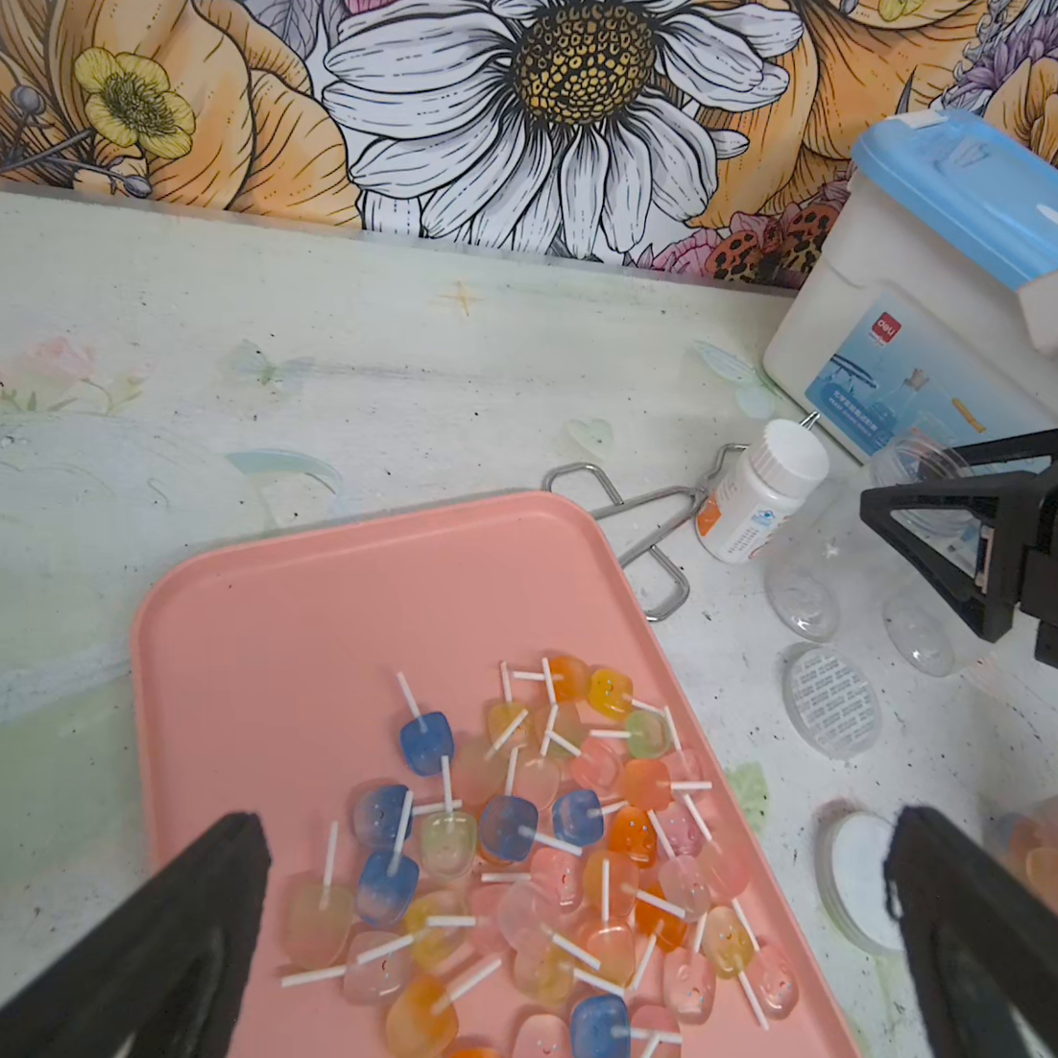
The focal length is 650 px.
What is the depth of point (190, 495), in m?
0.310
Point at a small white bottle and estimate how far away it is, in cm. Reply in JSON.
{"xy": [762, 490], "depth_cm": 36.0}
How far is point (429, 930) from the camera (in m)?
0.236
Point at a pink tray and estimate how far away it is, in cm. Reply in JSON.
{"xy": [276, 634], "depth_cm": 28.2}
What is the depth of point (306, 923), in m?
0.226
